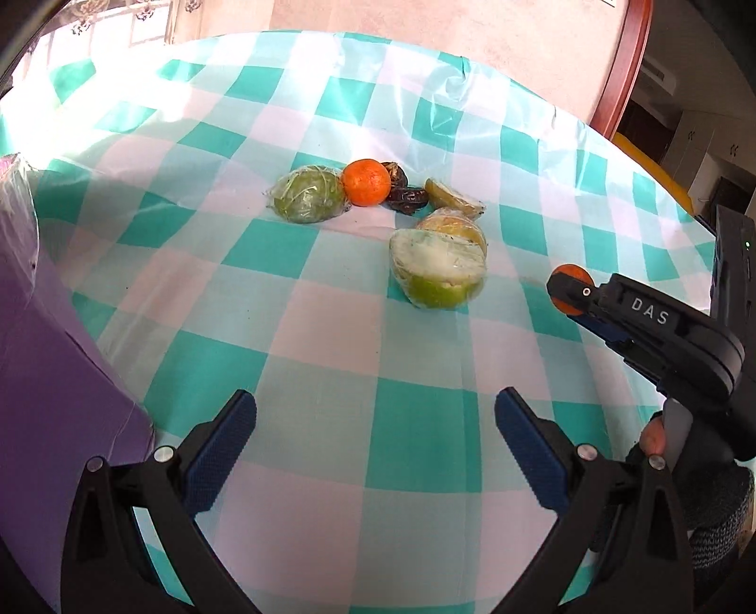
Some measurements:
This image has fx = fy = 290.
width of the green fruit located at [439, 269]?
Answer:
2.2 inches
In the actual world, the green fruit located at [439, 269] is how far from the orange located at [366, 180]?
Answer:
4.8 inches
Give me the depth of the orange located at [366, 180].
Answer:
9.0 inches
